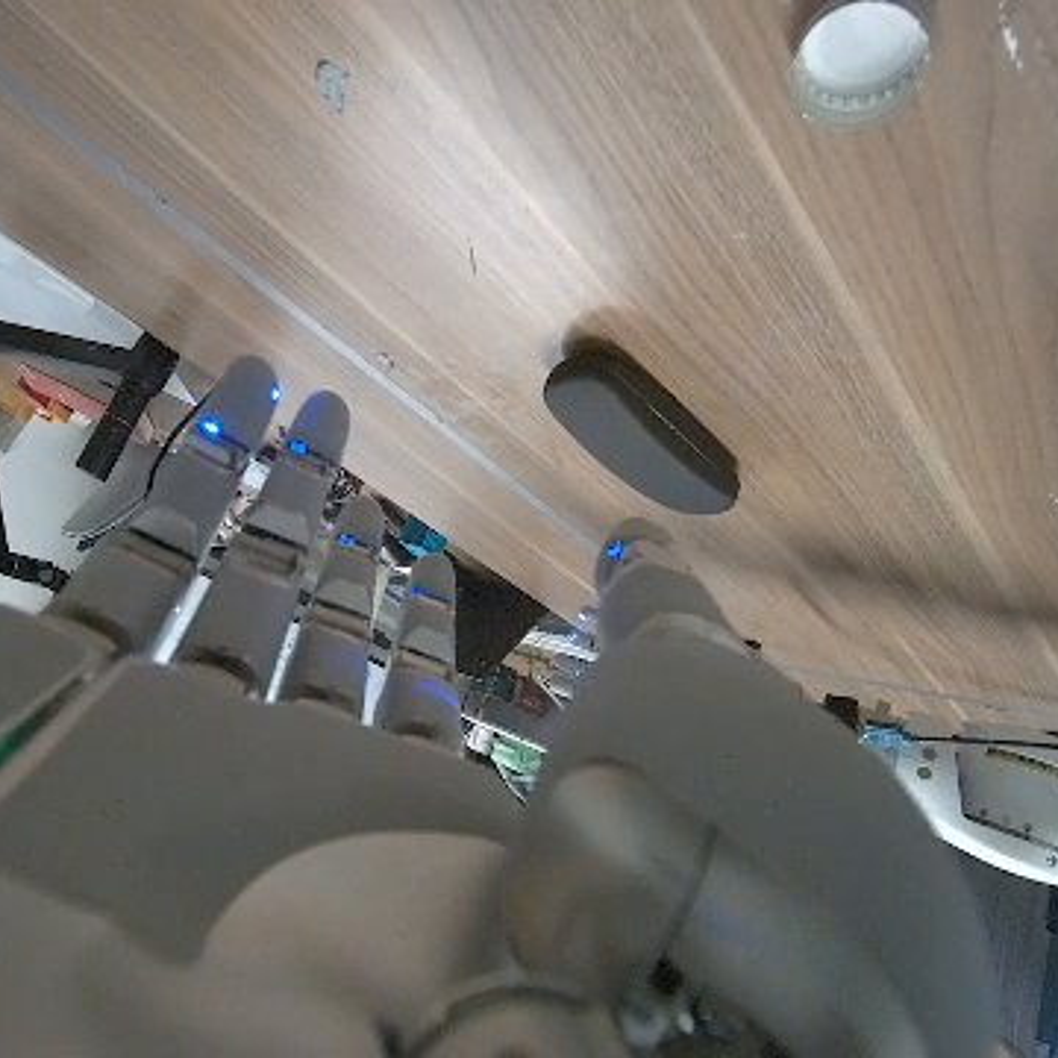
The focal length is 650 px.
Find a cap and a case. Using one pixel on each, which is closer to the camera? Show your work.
Cap: pixel (862, 48), depth ≈ 20.2 cm
Case: pixel (639, 433), depth ≈ 40.6 cm
Depths: 20.2 < 40.6
Closer: cap
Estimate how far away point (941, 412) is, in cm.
33.4
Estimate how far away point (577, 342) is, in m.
0.408
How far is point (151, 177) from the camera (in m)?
0.442
